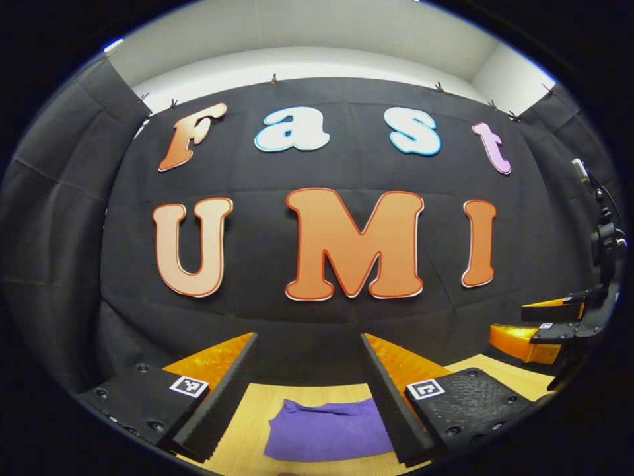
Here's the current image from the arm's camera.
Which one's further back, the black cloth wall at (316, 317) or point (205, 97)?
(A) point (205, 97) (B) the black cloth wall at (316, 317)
(A)
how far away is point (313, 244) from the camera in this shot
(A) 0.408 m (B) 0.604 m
(A)
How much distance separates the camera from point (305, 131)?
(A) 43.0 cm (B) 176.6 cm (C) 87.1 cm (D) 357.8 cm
(A)
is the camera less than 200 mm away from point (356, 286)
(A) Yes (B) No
(B)
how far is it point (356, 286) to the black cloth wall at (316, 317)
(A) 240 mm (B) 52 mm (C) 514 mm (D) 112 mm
(D)
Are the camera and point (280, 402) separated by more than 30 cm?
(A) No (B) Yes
(B)
